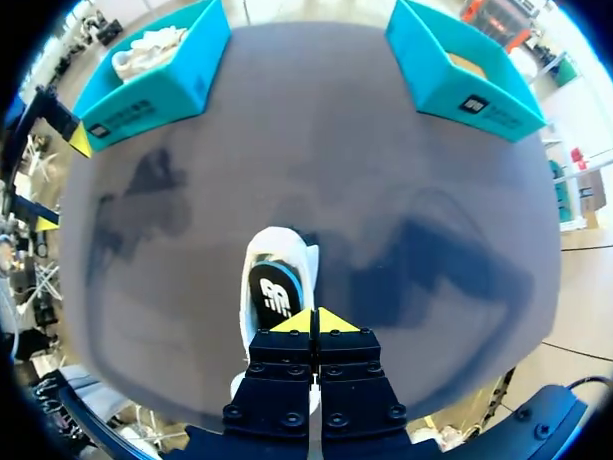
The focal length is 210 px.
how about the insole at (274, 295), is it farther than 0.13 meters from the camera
Yep

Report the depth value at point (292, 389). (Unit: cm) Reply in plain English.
Relative to the camera, point (292, 389) sits at a depth of 5.6 centimeters.

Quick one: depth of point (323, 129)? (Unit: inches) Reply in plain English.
The distance between the lens and point (323, 129) is 12.3 inches.

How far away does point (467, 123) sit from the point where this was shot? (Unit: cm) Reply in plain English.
The distance from the camera to point (467, 123) is 31.7 centimeters.

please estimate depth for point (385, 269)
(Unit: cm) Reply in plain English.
The camera is separated from point (385, 269) by 29.4 centimeters.

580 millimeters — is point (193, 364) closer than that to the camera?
Yep

